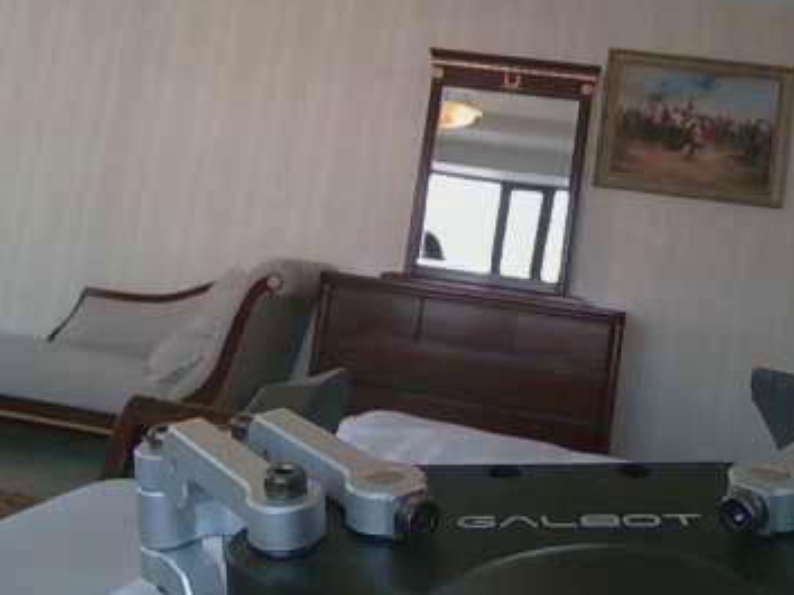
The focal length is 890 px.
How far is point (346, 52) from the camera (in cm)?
392.5
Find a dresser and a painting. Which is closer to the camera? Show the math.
Dresser: at (478, 358), depth ≈ 324.8 cm
Painting: at (691, 126), depth ≈ 375.0 cm
Compare the depths: 324.8 < 375.0
Closer: dresser
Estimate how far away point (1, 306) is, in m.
3.910
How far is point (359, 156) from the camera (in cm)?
386.3
